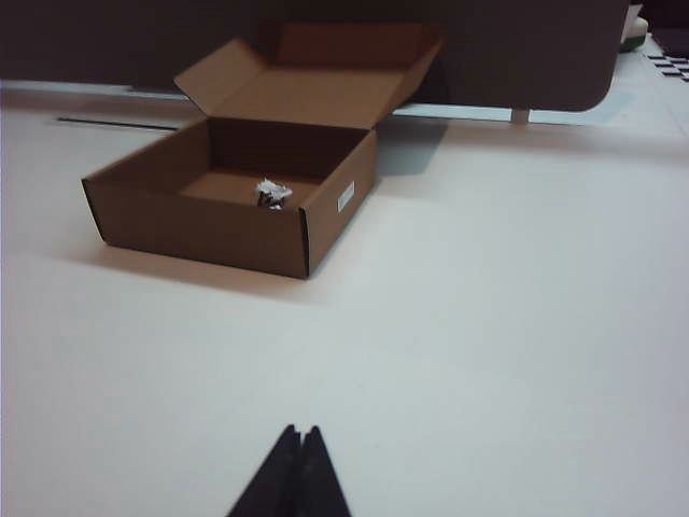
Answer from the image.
Q1. Work out how far point (x=15, y=149) is from the camera's viewpoint. Give it in inches. Leave out the unit.
A1. 26.3

Q2. Work out how far the wad at (x=272, y=195) is from the camera's viewpoint. Give it in inches. Leave out the unit.
A2. 18.4

Q3. Work out how far point (x=468, y=446) is from the camera's viewpoint. Give it in inches. Leave out the unit.
A3. 10.3

Q4. Work out how far point (x=426, y=151) is from the camera's viewpoint. Give it in inches. Leave out the unit.
A4. 24.1

Q5. Work out how far point (x=190, y=352) is from the camera's viewpoint. Give it in inches. Leave out the unit.
A5. 12.9

